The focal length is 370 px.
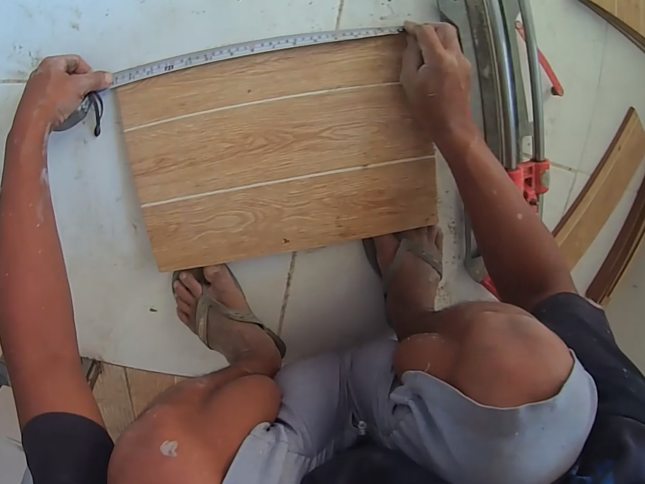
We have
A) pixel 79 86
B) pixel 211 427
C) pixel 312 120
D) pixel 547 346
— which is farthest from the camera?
pixel 312 120

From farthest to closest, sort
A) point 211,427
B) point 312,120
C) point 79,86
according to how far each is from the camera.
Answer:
point 312,120
point 79,86
point 211,427

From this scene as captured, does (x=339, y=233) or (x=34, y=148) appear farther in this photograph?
(x=339, y=233)

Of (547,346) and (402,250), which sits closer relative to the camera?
(547,346)

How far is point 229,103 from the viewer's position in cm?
41.7

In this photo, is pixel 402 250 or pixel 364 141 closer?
pixel 364 141

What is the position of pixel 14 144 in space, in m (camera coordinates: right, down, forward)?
(-0.307, -0.090, 0.261)

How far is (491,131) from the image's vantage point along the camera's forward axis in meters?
0.482

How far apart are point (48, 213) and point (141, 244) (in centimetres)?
20.4

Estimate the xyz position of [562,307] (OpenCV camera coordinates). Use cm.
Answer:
(23.4, 6.8, 29.9)

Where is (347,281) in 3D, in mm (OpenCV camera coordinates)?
(40, 61, 572)

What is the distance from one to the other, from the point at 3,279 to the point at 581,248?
94.5 cm

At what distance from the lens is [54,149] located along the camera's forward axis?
411 mm

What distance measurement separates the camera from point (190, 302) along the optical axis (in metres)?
0.516

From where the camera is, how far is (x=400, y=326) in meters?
0.551

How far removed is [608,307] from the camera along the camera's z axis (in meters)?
0.727

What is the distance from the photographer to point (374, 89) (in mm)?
440

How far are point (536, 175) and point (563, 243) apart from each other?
260 millimetres

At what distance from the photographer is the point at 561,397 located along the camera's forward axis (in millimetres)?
155

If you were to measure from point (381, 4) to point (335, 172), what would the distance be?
23.6cm

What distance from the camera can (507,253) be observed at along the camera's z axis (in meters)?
0.370

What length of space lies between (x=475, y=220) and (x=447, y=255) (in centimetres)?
20.2

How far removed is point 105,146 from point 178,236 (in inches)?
6.46
